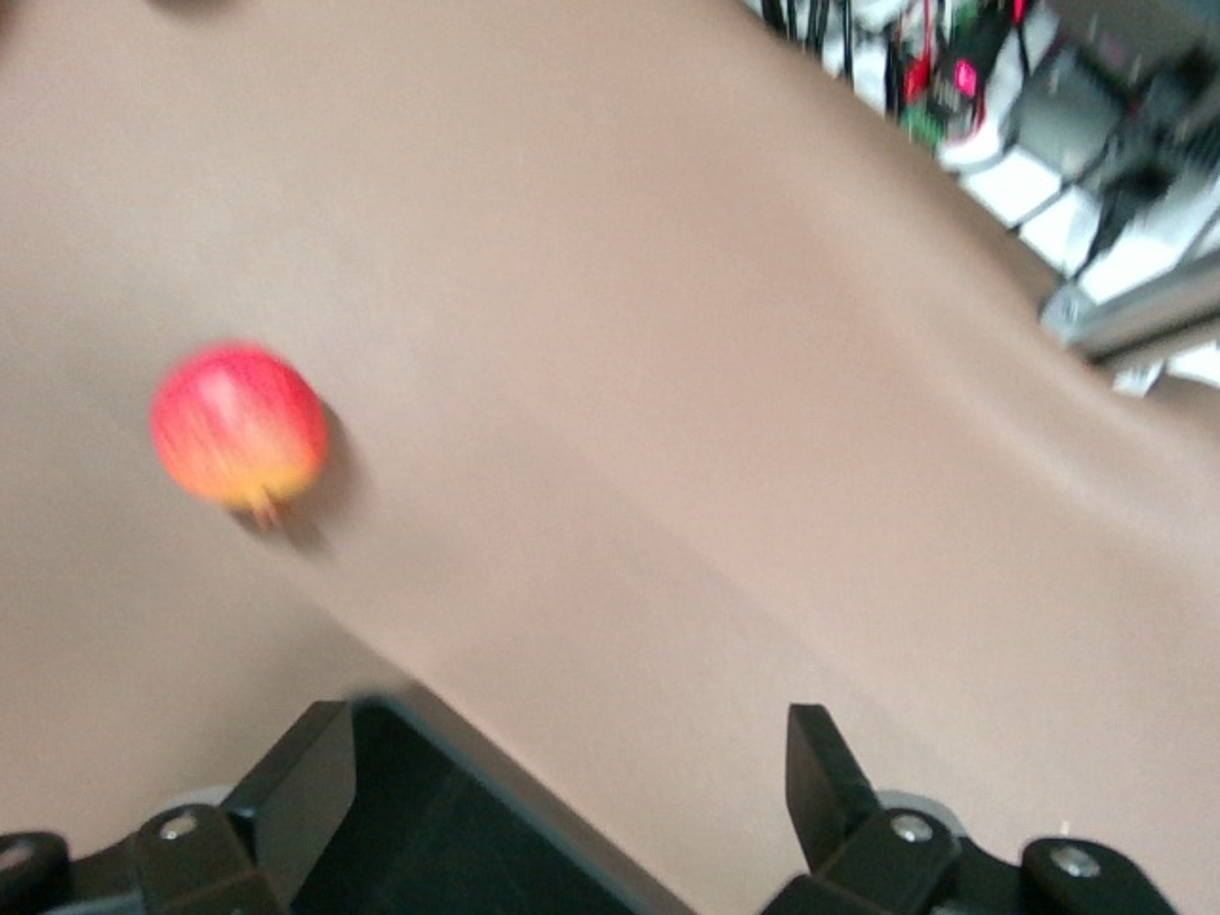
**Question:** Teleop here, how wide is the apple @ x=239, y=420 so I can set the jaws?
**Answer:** 8.1 cm

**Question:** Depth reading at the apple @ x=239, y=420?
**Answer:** 33.6 cm

